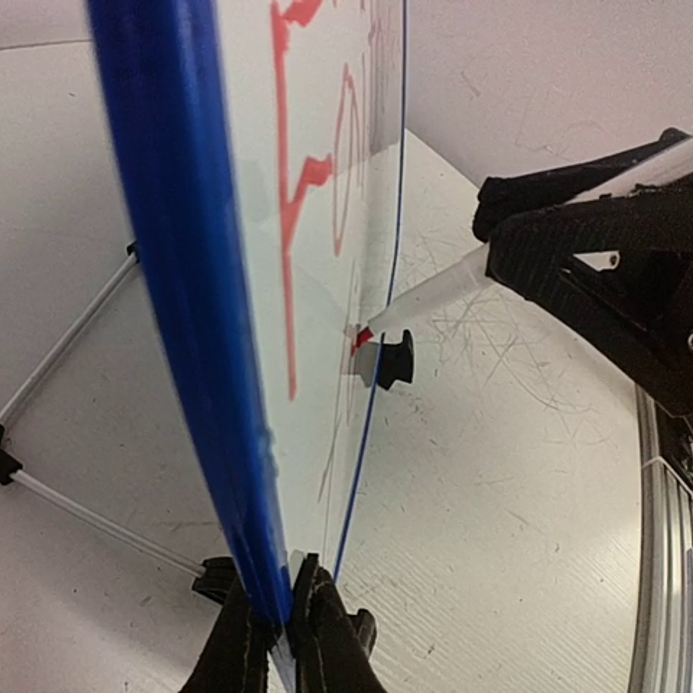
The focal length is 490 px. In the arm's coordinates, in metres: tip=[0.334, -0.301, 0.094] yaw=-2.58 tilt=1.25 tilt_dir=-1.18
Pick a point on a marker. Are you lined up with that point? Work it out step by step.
Marker: pixel (685, 155)
Spot straight below the gripper: (174, 638)
Offset right in the image ≈ 0.062 m
Offset up in the image ≈ 0.071 m
Image right, in the arm's axes = (cos(yaw), sin(yaw)) = (cos(-2.58), sin(-2.58)) = (-0.846, -0.533)
Image up, in the arm's axes = (-sin(yaw), cos(yaw)) = (0.533, -0.846)
Move = offset right · image right + offset up · image up = 0.062 · (-0.846, -0.533) + 0.071 · (0.533, -0.846) = (-0.015, -0.093) m
Goal = tip + move = (0.334, -0.301) + (-0.015, -0.093) = (0.319, -0.394) m
Distance to move = √((-0.015)² + (-0.093)²) = 0.094 m
Lined up (within 0.02 m)? 0.094 ≥ 0.02, so no
